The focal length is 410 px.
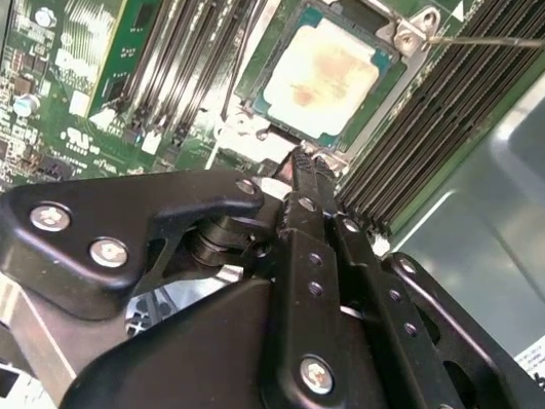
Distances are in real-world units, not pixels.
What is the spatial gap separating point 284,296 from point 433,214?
17.2 centimetres

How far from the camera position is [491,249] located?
0.587 ft

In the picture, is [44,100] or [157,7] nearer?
[157,7]

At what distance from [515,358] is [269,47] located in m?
0.160

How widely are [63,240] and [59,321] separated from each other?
13 mm

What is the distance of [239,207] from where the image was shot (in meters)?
0.106

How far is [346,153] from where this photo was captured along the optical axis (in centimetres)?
21.2

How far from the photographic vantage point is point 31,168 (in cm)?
22.1

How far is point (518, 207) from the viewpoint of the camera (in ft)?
0.574

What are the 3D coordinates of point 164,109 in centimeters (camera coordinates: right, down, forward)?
(-5.3, -4.7, 19.9)

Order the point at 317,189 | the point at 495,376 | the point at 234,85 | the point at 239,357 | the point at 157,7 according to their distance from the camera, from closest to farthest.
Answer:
the point at 239,357 → the point at 495,376 → the point at 317,189 → the point at 157,7 → the point at 234,85

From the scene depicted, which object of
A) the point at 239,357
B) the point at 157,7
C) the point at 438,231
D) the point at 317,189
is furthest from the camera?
the point at 438,231

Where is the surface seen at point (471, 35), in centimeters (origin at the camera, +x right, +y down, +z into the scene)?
(8.8, -7.5, 17.8)

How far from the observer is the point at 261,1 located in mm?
173

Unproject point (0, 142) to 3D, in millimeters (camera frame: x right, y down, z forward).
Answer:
(-143, -33, 212)

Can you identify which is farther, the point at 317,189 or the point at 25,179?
the point at 25,179

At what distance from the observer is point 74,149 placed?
21.5 cm

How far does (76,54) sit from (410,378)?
0.192m

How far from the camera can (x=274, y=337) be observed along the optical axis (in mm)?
68

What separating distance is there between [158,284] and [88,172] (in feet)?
0.487

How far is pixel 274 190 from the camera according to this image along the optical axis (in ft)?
0.448

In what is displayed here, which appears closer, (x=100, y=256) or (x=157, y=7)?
(x=100, y=256)

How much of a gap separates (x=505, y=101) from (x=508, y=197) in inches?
1.99
